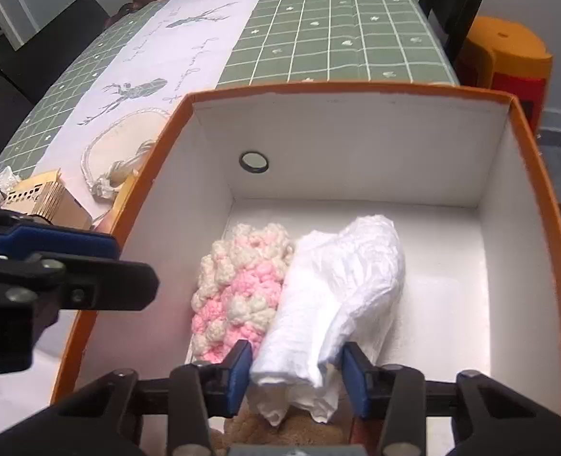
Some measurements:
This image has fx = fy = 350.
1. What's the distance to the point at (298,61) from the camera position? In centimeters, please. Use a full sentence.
Relative to the camera, the point at (298,61) sits at a depth of 43.7 cm.
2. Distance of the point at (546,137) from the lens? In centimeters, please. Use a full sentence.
From where the picture was taken, the point at (546,137) is about 115.3 cm away.
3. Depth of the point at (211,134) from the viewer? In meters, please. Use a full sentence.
Relative to the camera, the point at (211,134) sits at a depth of 0.248 m.
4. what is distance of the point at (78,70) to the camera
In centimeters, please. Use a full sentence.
From where the picture was taken, the point at (78,70) is about 65.9 cm away.
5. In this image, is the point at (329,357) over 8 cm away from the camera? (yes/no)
yes
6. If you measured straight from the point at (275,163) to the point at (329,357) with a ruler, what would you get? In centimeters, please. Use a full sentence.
The segment joining the point at (275,163) and the point at (329,357) has a length of 17.3 cm.
